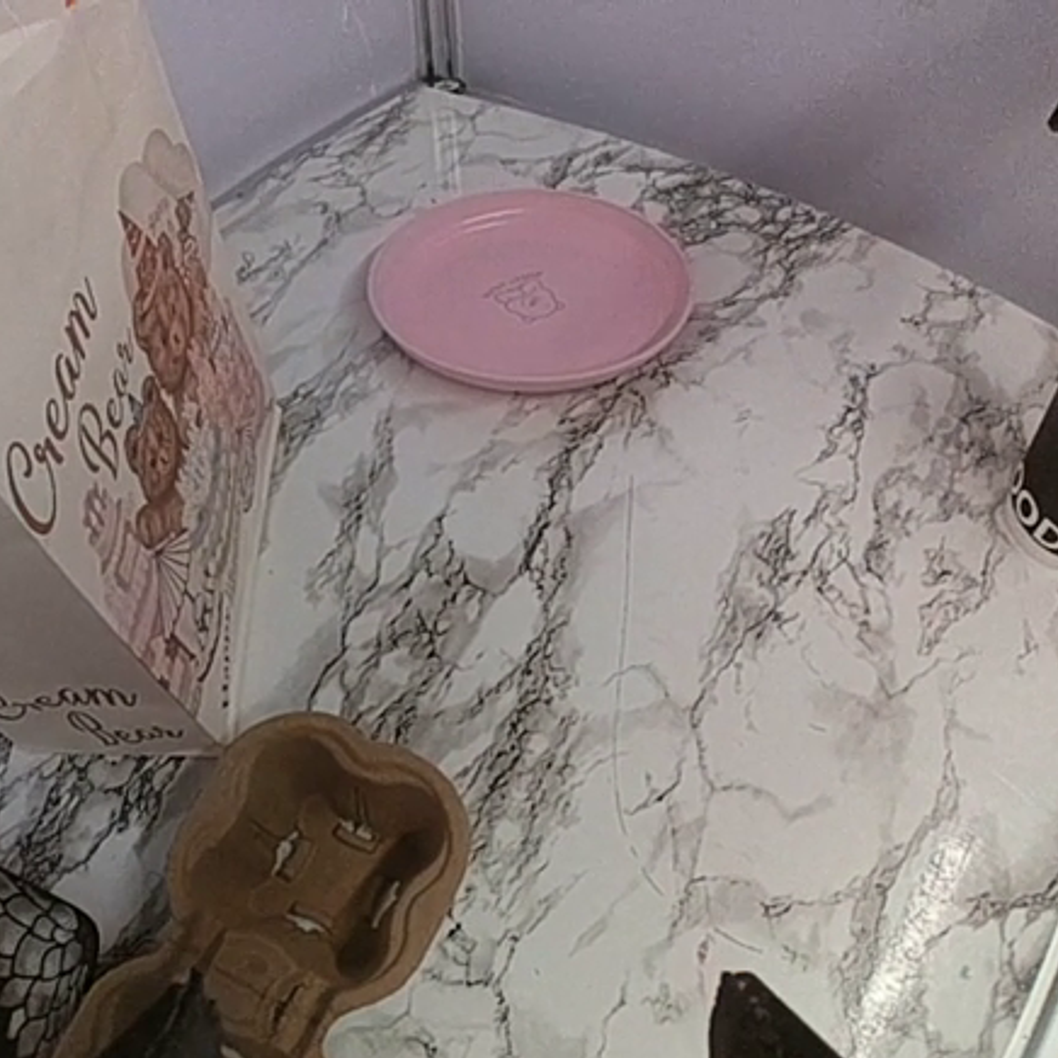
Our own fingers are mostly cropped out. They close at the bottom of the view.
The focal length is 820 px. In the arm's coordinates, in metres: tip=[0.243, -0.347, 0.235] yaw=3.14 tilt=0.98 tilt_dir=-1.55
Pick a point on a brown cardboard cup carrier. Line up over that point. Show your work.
Brown cardboard cup carrier: pixel (319, 860)
Going straight down, the gripper lands at: (491, 1041)
Offset right in the image ≈ -0.069 m
Offset up in the image ≈ 0.075 m
Image right, in the arm's axes = (cos(yaw), sin(yaw)) = (cos(3.14), sin(3.14)) = (-1.000, 0.002)
Image up, in the arm's axes = (-sin(yaw), cos(yaw)) = (-0.002, -1.000)
Move = offset right * image right + offset up * image up = -0.069 * (-1.000, 0.002) + 0.075 * (-0.002, -1.000) = (0.069, -0.075) m
Target = tip + move = (0.243, -0.347) + (0.069, -0.075) = (0.312, -0.422) m
Length of the move = sqrt(0.069^2 + (-0.075)^2) = 0.102 m
Lined up to begin with (within 0.02 m)? 0.102 >= 0.02, so no
